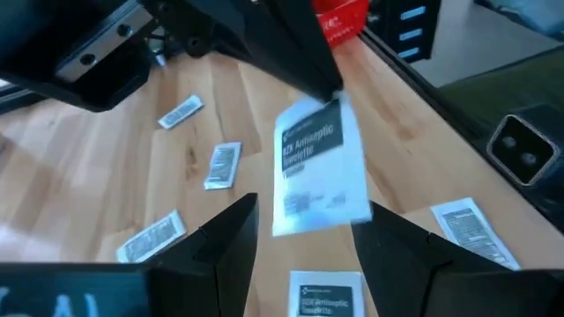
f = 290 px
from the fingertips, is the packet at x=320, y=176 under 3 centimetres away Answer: yes
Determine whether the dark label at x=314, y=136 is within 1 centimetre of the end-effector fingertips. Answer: no
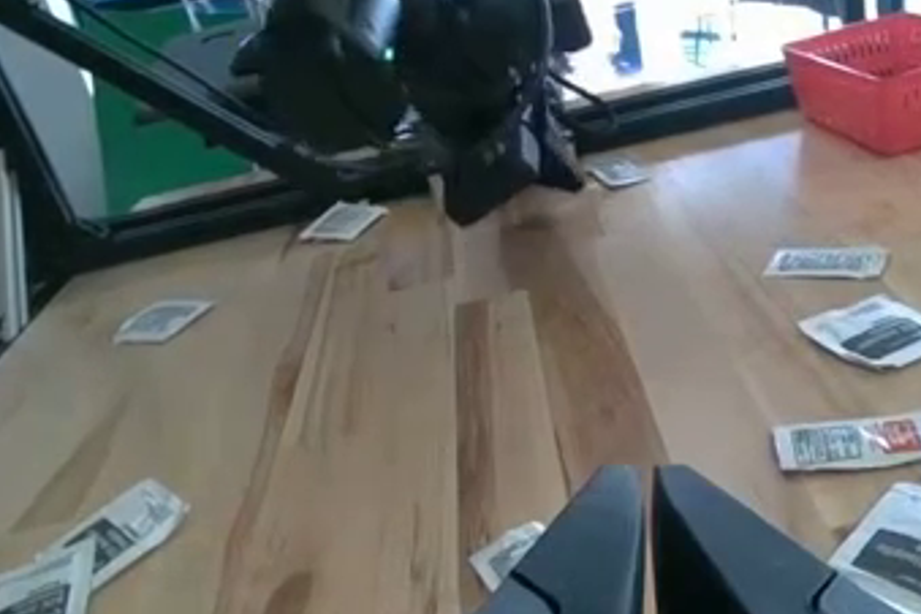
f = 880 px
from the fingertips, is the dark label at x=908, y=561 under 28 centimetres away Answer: yes
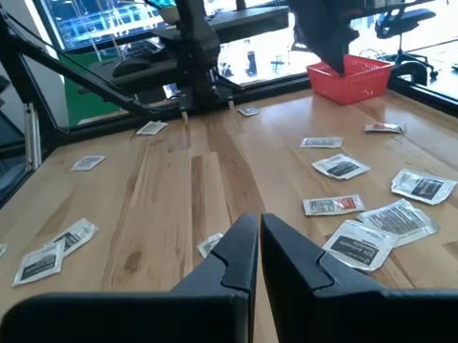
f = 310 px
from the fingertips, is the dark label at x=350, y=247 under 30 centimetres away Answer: yes
